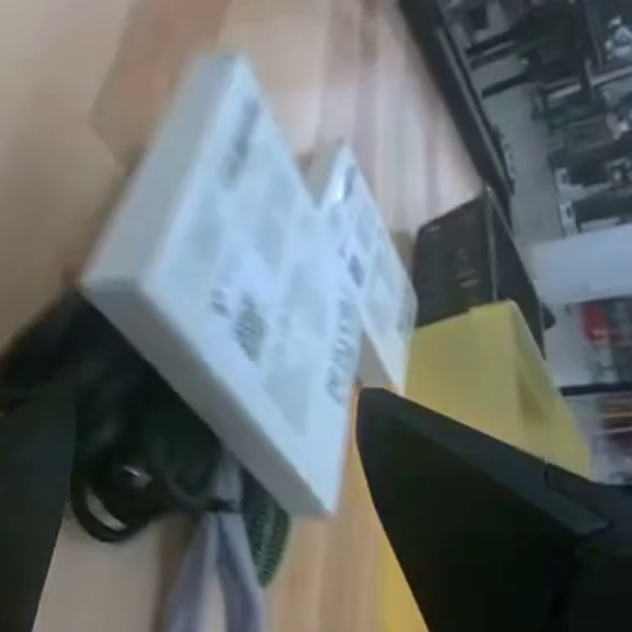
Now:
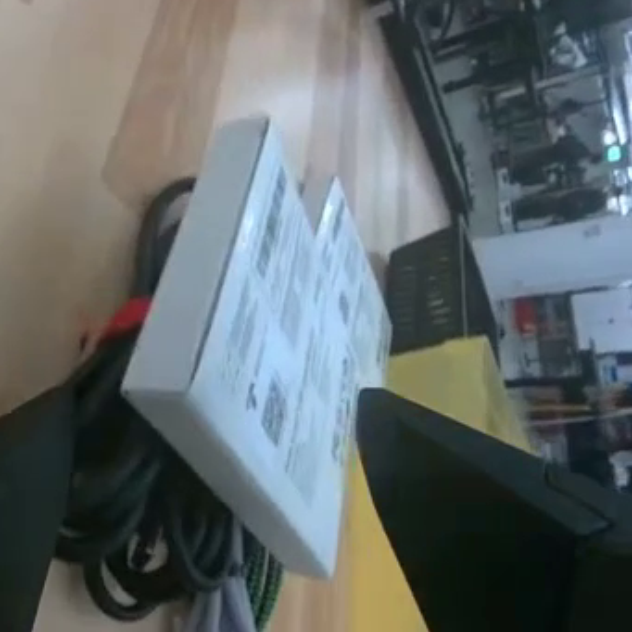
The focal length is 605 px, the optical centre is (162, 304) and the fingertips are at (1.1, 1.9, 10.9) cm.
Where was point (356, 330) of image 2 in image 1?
[373, 294]
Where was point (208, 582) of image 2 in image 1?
[192, 500]
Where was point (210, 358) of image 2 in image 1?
[168, 256]
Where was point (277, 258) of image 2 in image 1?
[247, 180]
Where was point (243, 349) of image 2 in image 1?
[207, 255]
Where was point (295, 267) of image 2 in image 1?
[274, 195]
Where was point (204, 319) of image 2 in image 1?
[164, 222]
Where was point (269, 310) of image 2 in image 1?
[238, 225]
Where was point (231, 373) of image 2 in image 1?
[192, 274]
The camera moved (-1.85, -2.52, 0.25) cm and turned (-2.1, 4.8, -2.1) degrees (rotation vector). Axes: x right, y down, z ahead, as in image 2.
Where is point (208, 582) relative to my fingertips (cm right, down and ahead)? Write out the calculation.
Same point in image 1: (192, 500)
Lens distortion: small
With the camera's turn undone = (192, 500) rotated by (2.1, -4.8, 2.1) degrees = (135, 476)
Parallax in y = 476 - 582 = -106 px
Pixels from centre = 476 - 304 = 172 px
Depth = (focal length * move down - pixels from centre * move ahead) / parallax = (605 * (-2.52) - 172 * 0.25) / (-106) = (-1524.6 - 43) / (-106) = -1567.6 / (-106) = 14.8 cm
Right of the camera = (x - centre x) * depth / focal length = (208 - 162) * 14.8 / 605 = 1.1 cm
Down from the camera = (y - centre y) * depth / focal length = (582 - 304) * 14.8 / 605 = 6.8 cm
Offset = (right, down, depth) - fingertips = (1.1, 6.8, 14.8) - (1.1, 1.9, 10.9) = (0.0, 4.9, 3.9) cm
Between the fingers? no
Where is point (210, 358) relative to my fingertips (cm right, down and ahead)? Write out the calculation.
Same point in image 1: (168, 256)
Lens distortion: small
With the camera's turn undone = (168, 256) rotated by (2.1, -4.8, 2.1) degrees = (119, 233)
Parallax in y = 233 - 358 = -125 px
Pixels from centre = 233 - 304 = -71 px
Depth = (focal length * move down - pixels from centre * move ahead) / parallax = (605 * (-2.52) - (-71) * 0.25) / (-125) = (-1524.6 - (-17.75)) / (-125) = -1506.85 / (-125) = 12.1 cm
Right of the camera = (x - centre x) * depth / focal length = (210 - 162) * 12.1 / 605 = 1.0 cm
Down from the camera = (y - centre y) * depth / focal length = (358 - 304) * 12.1 / 605 = 1.1 cm
Offset = (right, down, depth) - fingertips = (1.0, 1.1, 12.1) - (1.1, 1.9, 10.9) = (-0.1, -0.8, 1.2) cm
Between the fingers? maybe
